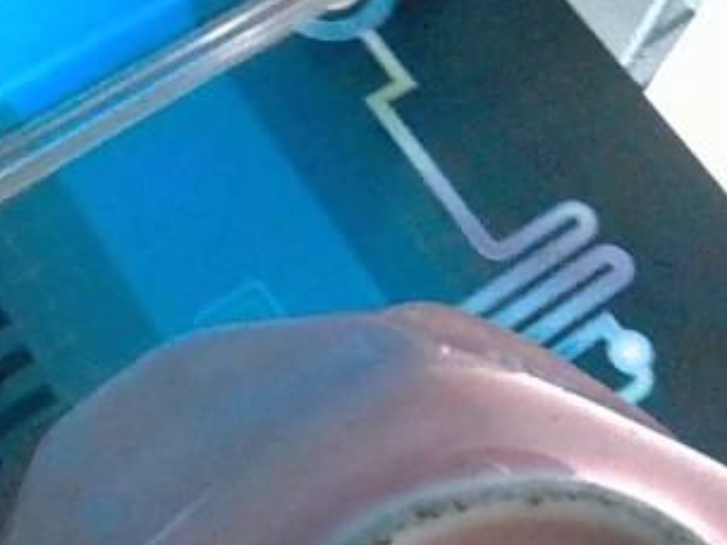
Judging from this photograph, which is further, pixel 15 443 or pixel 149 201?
pixel 149 201

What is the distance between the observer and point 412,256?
878mm

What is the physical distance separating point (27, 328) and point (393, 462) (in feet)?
2.738

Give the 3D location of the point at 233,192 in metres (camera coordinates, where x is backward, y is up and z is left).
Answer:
(-0.890, 0.076, 0.125)

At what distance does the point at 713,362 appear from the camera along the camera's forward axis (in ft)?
2.816

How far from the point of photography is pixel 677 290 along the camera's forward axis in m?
0.878

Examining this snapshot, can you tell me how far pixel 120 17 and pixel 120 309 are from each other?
26.2 cm

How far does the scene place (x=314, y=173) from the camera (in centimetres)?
89.9

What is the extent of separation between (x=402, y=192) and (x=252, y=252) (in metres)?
0.155

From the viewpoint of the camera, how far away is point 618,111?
932mm

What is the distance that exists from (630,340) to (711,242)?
0.130 metres

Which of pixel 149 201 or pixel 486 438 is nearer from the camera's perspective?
pixel 486 438

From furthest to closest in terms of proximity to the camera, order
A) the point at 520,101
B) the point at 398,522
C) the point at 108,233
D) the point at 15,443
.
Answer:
the point at 520,101 > the point at 108,233 > the point at 15,443 > the point at 398,522

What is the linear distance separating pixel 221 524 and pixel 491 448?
0.069 ft

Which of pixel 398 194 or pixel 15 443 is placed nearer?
pixel 15 443

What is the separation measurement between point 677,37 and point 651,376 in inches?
95.31

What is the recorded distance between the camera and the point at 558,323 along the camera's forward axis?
0.863 meters

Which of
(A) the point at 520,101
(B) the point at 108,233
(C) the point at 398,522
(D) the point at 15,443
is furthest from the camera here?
(A) the point at 520,101

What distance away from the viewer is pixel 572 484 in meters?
0.069

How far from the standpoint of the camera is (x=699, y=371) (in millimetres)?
856

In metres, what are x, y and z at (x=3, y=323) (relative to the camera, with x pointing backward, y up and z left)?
(-0.843, -0.047, 0.329)

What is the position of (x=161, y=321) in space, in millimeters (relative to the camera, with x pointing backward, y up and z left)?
(-850, -45, 185)

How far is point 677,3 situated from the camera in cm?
289.3
